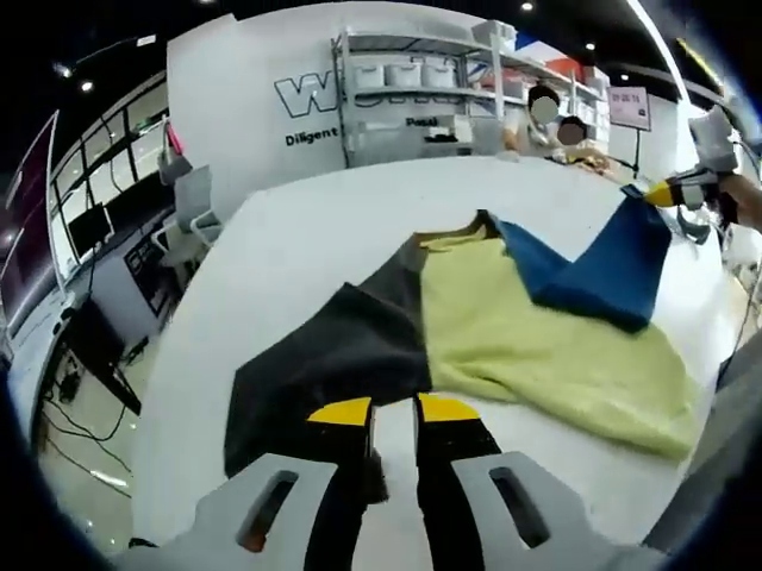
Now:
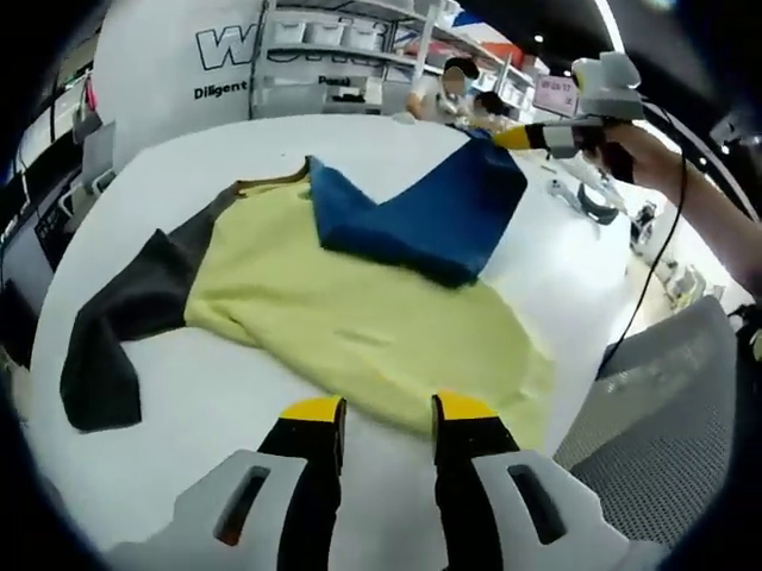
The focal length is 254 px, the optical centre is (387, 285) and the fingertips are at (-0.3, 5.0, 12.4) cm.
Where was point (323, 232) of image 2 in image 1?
[533, 291]
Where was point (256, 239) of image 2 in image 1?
[471, 297]
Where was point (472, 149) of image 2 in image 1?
[631, 208]
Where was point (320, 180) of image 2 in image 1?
[512, 238]
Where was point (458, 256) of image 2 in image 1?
[638, 307]
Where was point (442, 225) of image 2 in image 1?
[621, 280]
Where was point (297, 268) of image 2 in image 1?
[523, 325]
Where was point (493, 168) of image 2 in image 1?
[651, 226]
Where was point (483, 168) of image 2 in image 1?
[645, 227]
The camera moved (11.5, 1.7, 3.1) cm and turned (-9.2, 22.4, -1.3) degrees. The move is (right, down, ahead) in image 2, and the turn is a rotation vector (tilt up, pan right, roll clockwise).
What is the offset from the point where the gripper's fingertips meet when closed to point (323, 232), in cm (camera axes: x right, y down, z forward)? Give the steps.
Same point in image 1: (533, 291)
Lens distortion: too large to triangulate
Depth ≈ 23.5 cm
Right of the camera ≈ -6.1 cm
Down from the camera ≈ -5.1 cm
From the fingertips = (right, down, depth) − fingertips = (-6.1, -5.1, 23.5) − (-0.3, 5.0, 12.4) = (-5.8, -10.1, 11.1) cm
Would closing now pinch that exact spot? no
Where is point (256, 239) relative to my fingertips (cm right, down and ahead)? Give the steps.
Same point in image 1: (471, 297)
Lens distortion: too large to triangulate
Depth ≈ 22.6 cm
Right of the camera ≈ -13.0 cm
Down from the camera ≈ -4.6 cm
From the fingertips = (right, down, depth) − fingertips = (-13.0, -4.6, 22.6) − (-0.3, 5.0, 12.4) = (-12.7, -9.6, 10.2) cm
Would closing now pinch that exact spot? no
